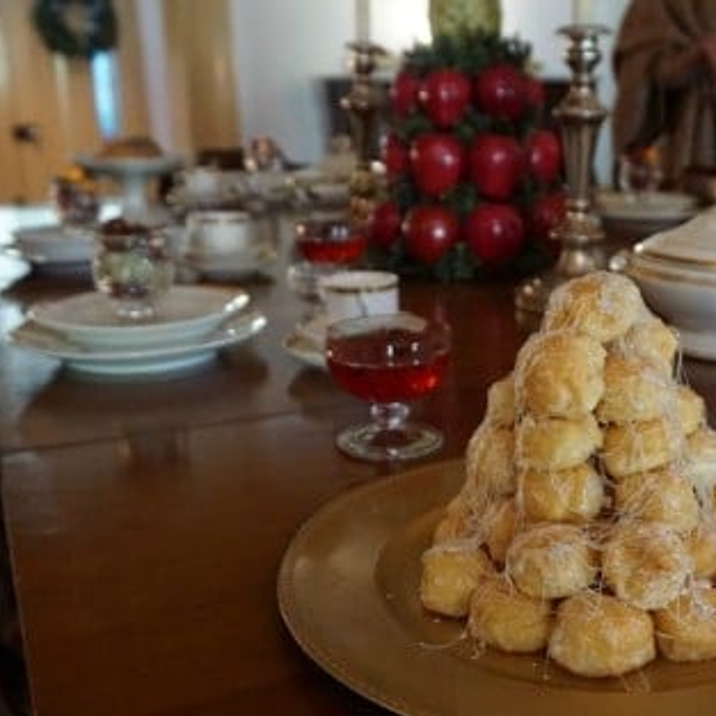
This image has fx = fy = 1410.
- Which lies at a shorter distance from the camera: the tall candle holder at (577, 172) or the white saucer at (138, 355)?
- The white saucer.
- What is the distance between the camera and the croquembouche tower at (602, 502)? A rough figure will do.
- Roughly 77 cm.
- How long is the white saucer at (138, 355) in actual size? A rough figure will do.
- 22 cm, roughly.
- The length of the tall candle holder at (577, 172) is what? A rough figure will do.
- Roughly 30 cm.
